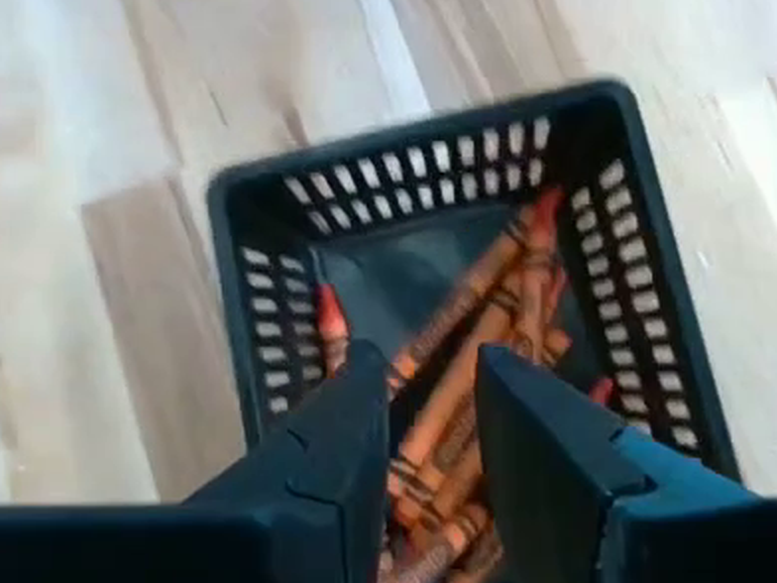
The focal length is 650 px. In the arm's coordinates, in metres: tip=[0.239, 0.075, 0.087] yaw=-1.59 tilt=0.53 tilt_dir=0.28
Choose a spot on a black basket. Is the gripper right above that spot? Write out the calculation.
Black basket: at (381, 207)
Where the gripper would land: (463, 361)
Gap right in the image: about -0.025 m
Gap up in the image: about 0.048 m
Image right, in the arm's axes = (cos(yaw), sin(yaw)) = (cos(-1.59), sin(-1.59)) = (-0.019, -1.000)
Image up, in the arm's axes = (-sin(yaw), cos(yaw)) = (1.000, -0.019)
Move = gap right * image right + gap up * image up = -0.025 * (-0.019, -1.000) + 0.048 * (1.000, -0.019) = (0.048, 0.024) m
New position = tip + move = (0.239, 0.075) + (0.048, 0.024) = (0.287, 0.099) m
Length of the move = sqrt(0.048^2 + 0.024^2) = 0.054 m
Lined up (within 0.02 m)? 0.054 >= 0.02, so no
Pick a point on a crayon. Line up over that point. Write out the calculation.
Crayon: at (417, 576)
Where the gripper would land: (463, 361)
Gap right in the image: about -0.015 m
Gap up in the image: about -0.064 m
Image right, in the arm's axes = (cos(yaw), sin(yaw)) = (cos(-1.59), sin(-1.59)) = (-0.019, -1.000)
Image up, in the arm's axes = (-sin(yaw), cos(yaw)) = (1.000, -0.019)
Move = gap right * image right + gap up * image up = -0.015 * (-0.019, -1.000) + (-0.064) * (1.000, -0.019) = (-0.064, 0.016) m
New position = tip + move = (0.239, 0.075) + (-0.064, 0.016) = (0.175, 0.091) m
Length of the move = sqrt((-0.064)^2 + 0.016^2) = 0.066 m
Lined up before the move (within 0.02 m)? 0.066 >= 0.02, so no
